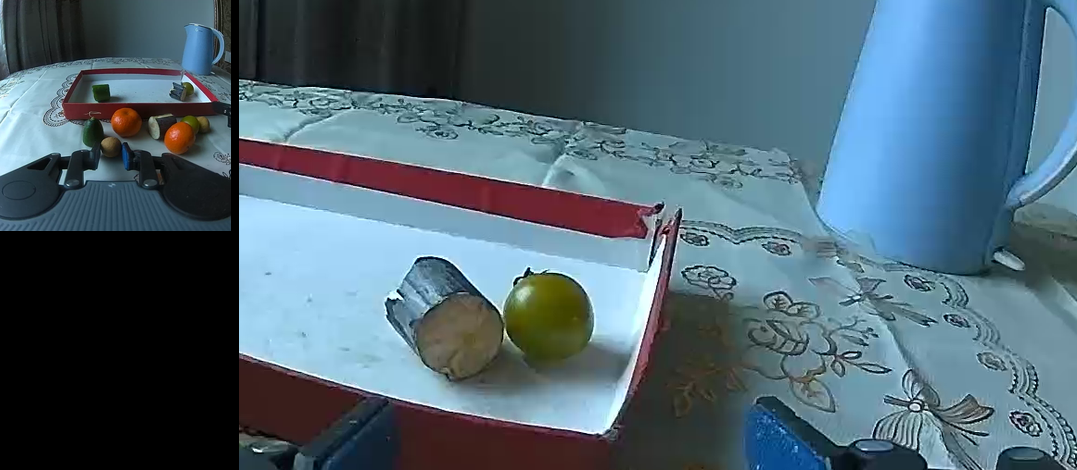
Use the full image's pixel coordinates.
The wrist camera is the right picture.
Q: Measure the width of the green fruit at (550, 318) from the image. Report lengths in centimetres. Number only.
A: 3.5
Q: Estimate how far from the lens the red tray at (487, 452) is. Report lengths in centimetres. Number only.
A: 18.6
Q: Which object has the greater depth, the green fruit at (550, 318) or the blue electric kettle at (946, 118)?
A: blue electric kettle
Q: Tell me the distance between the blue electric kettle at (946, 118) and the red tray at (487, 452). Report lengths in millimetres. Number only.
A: 389
